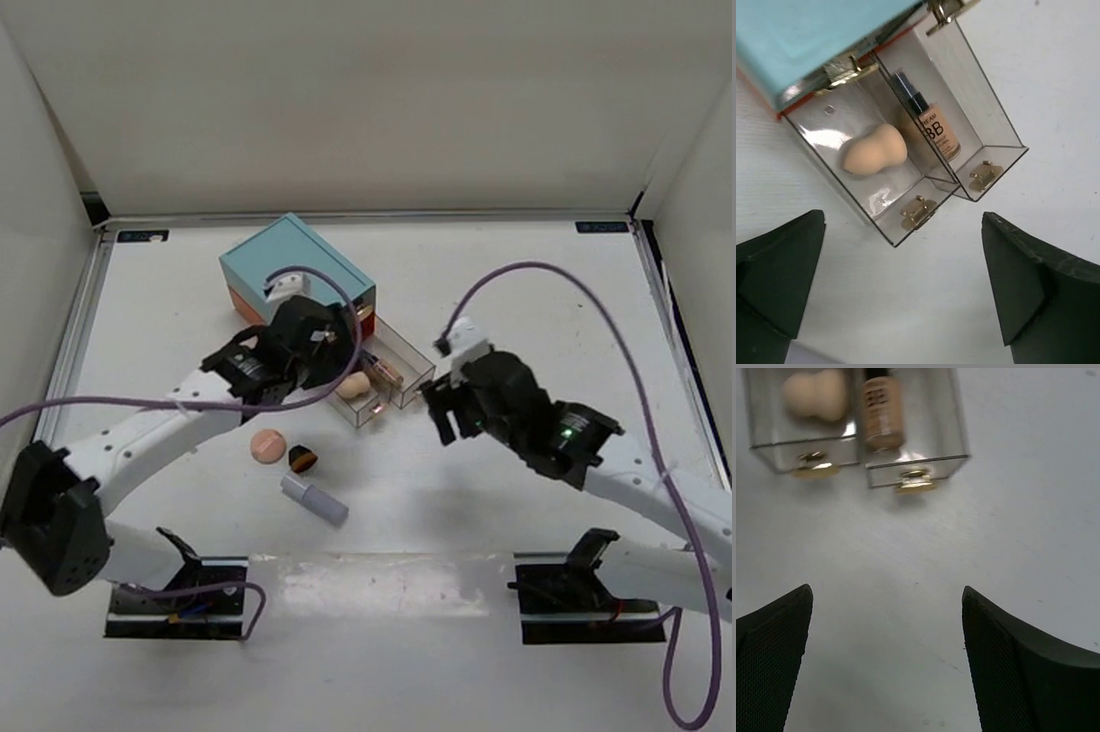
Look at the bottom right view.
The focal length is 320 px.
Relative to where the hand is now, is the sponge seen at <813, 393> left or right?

left

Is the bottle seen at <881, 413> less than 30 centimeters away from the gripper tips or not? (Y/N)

Y

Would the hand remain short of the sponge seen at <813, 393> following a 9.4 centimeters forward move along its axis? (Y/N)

Y

